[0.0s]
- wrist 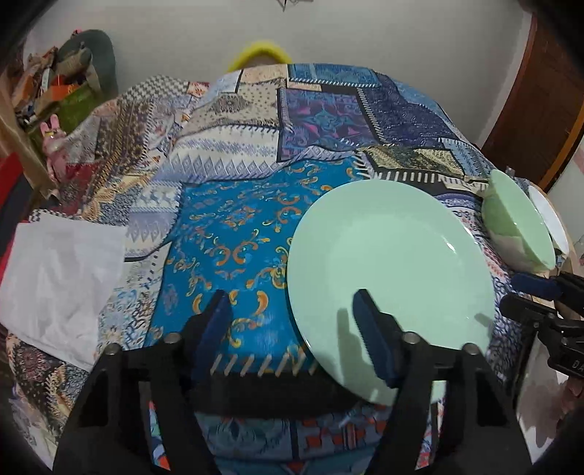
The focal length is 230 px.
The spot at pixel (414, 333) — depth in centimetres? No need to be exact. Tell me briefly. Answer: About 7 cm from the camera.
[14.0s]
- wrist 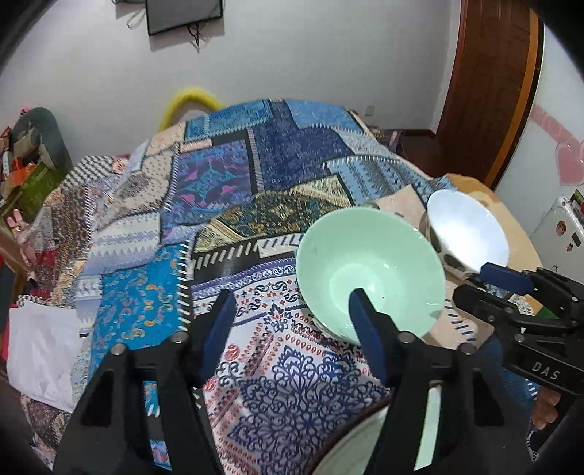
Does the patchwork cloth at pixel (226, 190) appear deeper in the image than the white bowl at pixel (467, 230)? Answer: yes
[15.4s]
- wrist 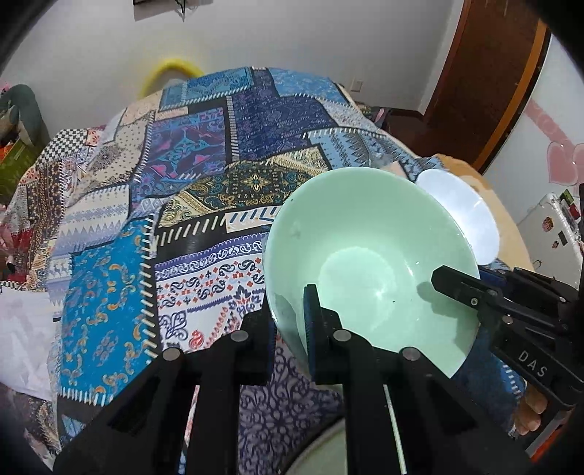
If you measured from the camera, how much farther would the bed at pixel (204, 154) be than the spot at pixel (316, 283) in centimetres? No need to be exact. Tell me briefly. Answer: Roughly 23 cm.
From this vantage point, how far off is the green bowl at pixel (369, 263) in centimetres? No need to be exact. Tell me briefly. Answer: Roughly 16 cm from the viewpoint.
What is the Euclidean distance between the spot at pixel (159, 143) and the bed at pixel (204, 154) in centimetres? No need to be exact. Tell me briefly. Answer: About 13 cm apart.
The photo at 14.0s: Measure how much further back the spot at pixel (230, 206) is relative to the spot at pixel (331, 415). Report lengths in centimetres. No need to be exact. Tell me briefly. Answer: by 25 cm
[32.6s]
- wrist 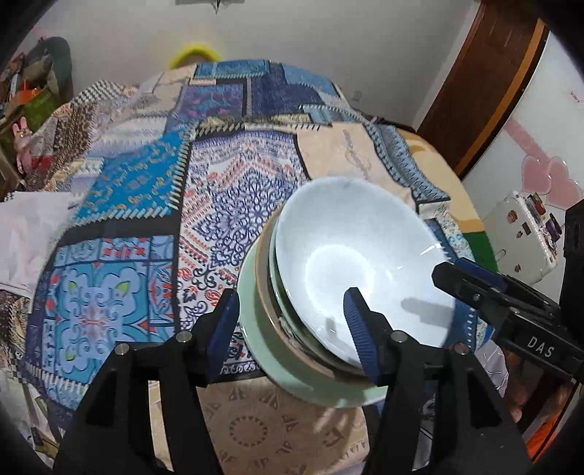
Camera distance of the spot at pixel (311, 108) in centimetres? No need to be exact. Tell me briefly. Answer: About 50 cm from the camera.
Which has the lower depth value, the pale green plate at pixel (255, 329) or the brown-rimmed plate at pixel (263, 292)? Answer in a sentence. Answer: The brown-rimmed plate is closest.
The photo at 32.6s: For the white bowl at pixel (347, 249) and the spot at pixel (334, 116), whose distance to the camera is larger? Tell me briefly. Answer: The spot at pixel (334, 116), I'd say.
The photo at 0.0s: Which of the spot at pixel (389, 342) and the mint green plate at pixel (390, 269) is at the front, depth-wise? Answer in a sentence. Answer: That's the spot at pixel (389, 342).
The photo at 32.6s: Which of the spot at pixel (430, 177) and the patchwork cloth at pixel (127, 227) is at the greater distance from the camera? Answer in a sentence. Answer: The farther one is the spot at pixel (430, 177).
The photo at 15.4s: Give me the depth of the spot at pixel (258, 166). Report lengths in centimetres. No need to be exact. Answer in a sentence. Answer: It's roughly 34 cm from the lens.
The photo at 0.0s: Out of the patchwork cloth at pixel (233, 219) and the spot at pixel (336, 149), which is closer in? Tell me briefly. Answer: The patchwork cloth at pixel (233, 219), it seems.
